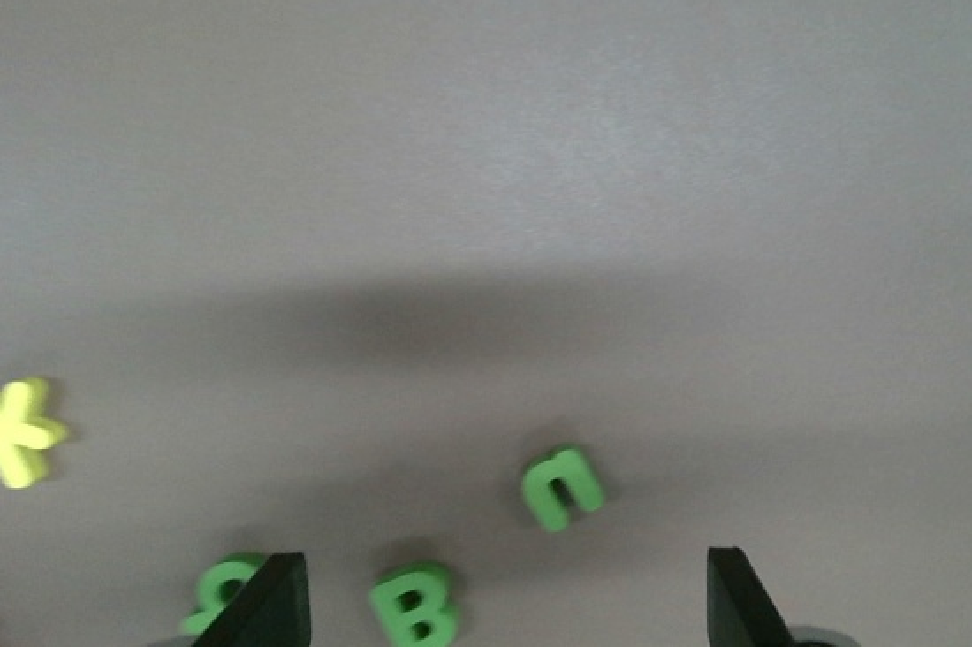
if the hand moves 3 inches straight ahead, does it still fall short of the green N-shaped letter at (564, 467)
Reply YES or NO.
Answer:
NO
How should I move, left or right, to get my gripper in line with the green N-shaped letter at (564, 467)?
Answer:
right
